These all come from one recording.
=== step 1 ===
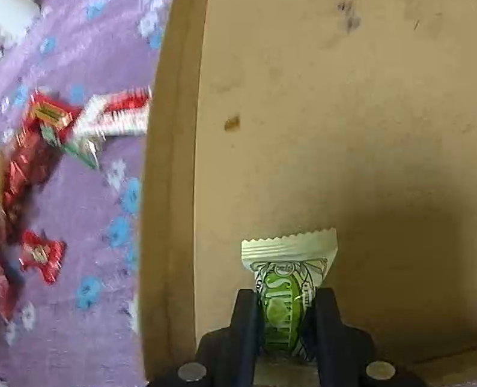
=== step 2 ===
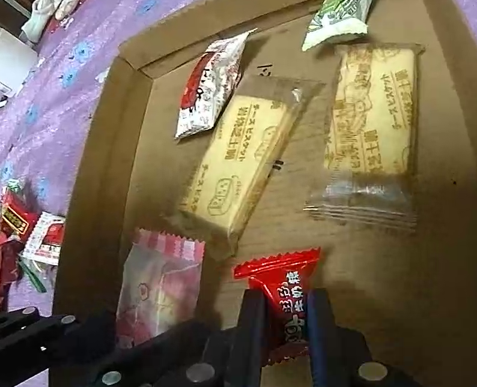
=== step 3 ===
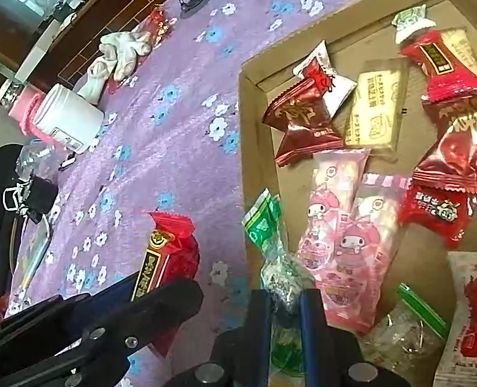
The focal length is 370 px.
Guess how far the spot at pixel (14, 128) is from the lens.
171.7 cm
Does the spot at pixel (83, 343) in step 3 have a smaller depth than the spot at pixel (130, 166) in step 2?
yes
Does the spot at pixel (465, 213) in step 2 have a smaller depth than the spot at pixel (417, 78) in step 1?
yes
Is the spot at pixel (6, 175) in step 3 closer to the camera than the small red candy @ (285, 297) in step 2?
no
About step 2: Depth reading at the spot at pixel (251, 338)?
9.1 cm
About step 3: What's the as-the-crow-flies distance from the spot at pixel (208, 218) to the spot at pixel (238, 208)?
3.3 cm
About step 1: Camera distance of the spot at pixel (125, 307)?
19.9 cm
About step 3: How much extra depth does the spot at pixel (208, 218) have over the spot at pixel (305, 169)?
5.1 cm
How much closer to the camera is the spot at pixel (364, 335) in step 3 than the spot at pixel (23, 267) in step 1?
6.6 cm
